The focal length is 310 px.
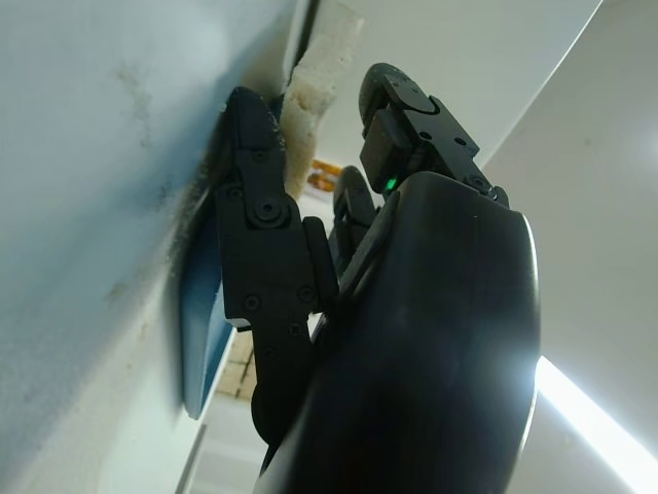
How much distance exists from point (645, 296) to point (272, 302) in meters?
3.062

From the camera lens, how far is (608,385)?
2.125 metres

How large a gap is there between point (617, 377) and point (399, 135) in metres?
3.044

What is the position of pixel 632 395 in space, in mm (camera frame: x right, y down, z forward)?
(2139, 1045, 2010)

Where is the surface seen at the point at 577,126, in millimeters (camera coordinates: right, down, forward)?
(2251, -1003, 2639)

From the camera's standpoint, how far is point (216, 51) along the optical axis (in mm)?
81

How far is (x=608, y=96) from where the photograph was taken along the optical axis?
8.189ft

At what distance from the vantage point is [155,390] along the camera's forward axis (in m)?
0.145

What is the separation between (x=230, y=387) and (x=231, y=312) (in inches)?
173.40

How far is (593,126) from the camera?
2541 millimetres

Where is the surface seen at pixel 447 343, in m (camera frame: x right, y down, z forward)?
(0.024, 0.019, 0.056)

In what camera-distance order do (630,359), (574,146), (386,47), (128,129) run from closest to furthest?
(128,129) → (386,47) → (630,359) → (574,146)

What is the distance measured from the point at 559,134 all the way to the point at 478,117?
132.32 inches

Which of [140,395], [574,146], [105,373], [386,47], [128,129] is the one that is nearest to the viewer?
[128,129]

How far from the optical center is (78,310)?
61mm

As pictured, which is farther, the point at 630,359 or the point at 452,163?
the point at 630,359

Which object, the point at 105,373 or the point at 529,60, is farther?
the point at 529,60

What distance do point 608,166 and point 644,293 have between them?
1.016 m

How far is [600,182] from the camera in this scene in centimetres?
242.6

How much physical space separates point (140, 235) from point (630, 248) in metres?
3.140

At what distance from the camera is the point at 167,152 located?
7.4 cm

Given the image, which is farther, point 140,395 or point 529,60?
point 529,60

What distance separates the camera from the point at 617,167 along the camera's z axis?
2359mm
